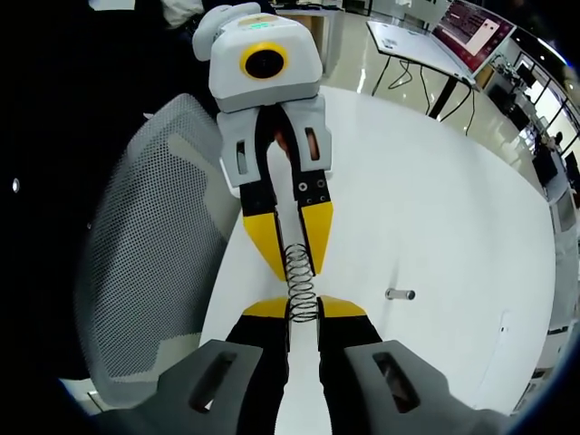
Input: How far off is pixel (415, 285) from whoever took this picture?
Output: Maybe 227 millimeters.
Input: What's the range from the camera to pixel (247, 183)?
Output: About 126 millimeters from the camera.
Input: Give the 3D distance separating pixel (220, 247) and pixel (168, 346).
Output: ~191 millimeters
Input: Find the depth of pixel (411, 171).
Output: Looks like 297 millimeters.
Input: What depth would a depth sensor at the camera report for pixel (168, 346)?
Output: It's about 187 millimeters away.
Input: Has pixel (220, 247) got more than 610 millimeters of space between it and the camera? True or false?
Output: False
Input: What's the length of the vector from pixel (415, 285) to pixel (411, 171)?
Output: Roughly 197 millimeters in a straight line.
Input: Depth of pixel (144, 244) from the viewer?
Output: About 172 millimeters from the camera.
